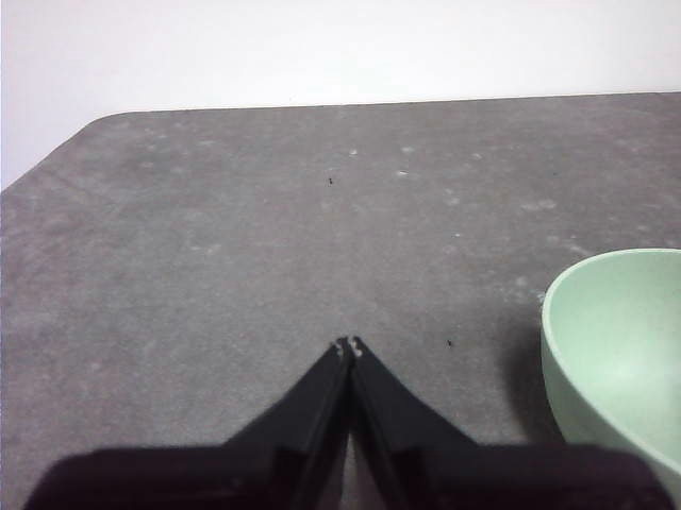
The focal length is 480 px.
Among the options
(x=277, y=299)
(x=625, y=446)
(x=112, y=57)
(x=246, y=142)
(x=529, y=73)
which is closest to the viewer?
(x=625, y=446)

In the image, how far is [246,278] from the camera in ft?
1.215

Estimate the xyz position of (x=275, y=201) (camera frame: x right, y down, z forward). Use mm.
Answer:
(-74, -55, 483)

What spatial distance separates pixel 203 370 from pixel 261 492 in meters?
0.255

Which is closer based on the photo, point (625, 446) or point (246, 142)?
point (625, 446)

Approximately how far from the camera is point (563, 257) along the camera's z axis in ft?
1.263

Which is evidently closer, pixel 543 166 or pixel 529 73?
pixel 543 166

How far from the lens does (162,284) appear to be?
14.45 inches

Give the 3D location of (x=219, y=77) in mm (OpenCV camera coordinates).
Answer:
(-191, -265, 718)

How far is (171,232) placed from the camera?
0.434m

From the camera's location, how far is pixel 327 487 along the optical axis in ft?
0.312

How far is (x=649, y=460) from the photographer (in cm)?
15.1

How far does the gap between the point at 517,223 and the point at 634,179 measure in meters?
0.171

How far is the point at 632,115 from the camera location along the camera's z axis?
68.3 cm

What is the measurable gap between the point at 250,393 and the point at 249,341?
0.044 m

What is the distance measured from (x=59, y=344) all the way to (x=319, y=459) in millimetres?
293

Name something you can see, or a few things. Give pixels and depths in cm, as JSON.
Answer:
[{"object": "wide matte pale-green ridged bowl", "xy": [623, 352], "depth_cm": 26.8}]

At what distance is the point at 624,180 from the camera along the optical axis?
19.79 inches
